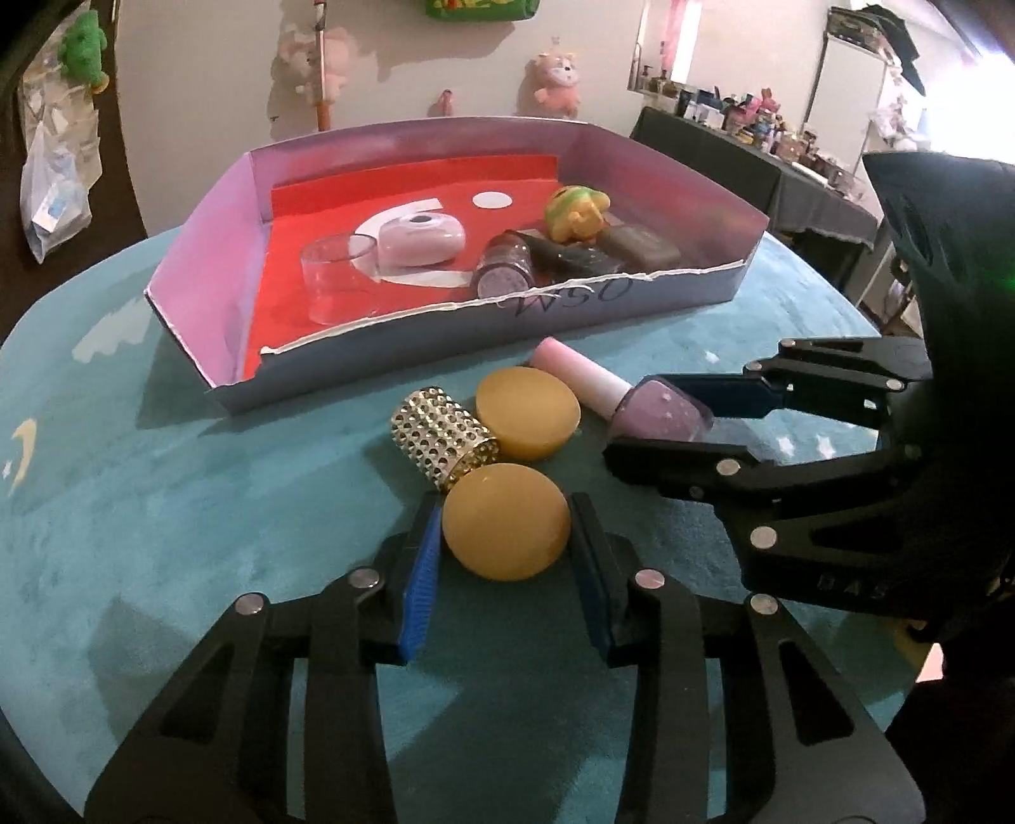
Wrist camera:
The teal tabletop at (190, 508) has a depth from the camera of 110 mm.
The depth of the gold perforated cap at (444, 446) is 120 mm.
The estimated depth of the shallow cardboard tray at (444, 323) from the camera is 140 mm.
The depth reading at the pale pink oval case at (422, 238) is 199 mm.
